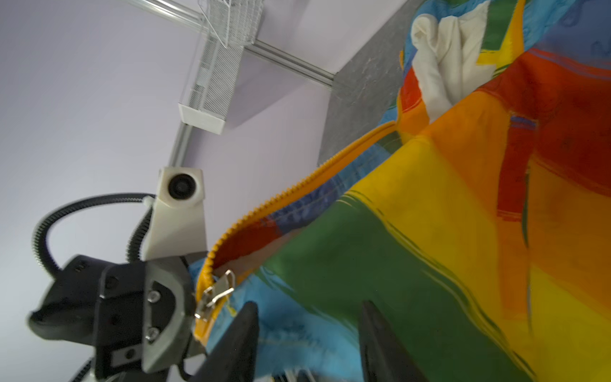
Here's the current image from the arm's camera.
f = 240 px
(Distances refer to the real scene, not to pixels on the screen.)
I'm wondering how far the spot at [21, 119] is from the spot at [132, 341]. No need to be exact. 694 millimeters
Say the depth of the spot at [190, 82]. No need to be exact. 531 millimeters
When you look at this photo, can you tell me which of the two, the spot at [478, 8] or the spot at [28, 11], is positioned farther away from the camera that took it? the spot at [28, 11]
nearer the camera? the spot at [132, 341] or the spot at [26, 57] the spot at [132, 341]
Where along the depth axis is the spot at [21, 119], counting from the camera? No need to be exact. 547 millimeters
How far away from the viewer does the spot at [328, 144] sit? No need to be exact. 673 millimeters
